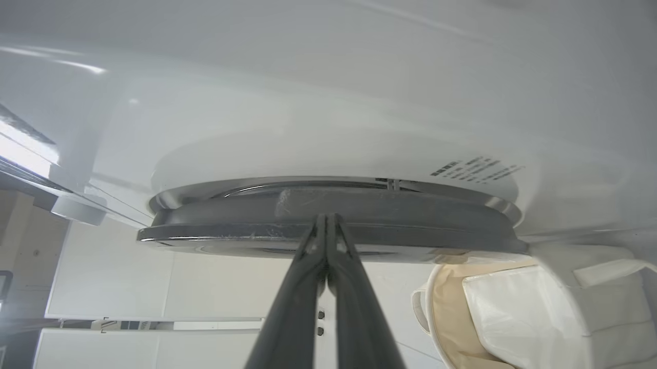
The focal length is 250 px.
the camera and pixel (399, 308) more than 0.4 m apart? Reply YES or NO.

YES

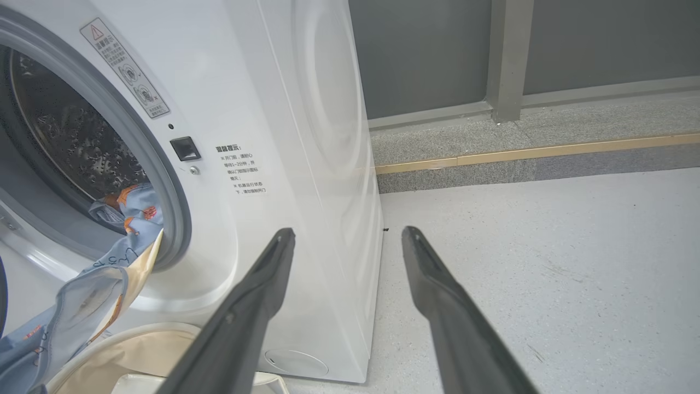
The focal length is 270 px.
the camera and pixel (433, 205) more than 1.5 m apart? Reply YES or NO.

NO

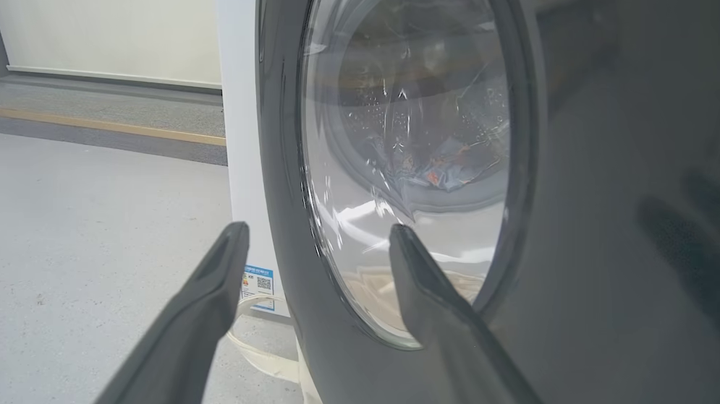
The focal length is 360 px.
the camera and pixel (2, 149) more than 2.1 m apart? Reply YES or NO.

NO

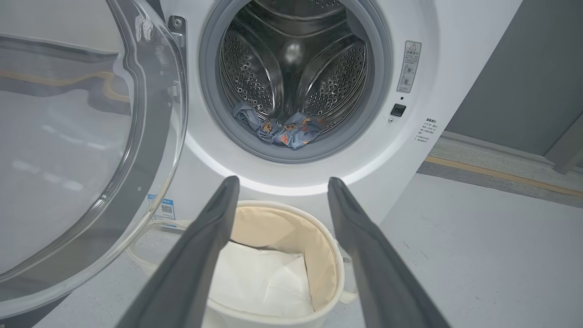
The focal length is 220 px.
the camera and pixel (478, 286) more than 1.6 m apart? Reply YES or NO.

NO

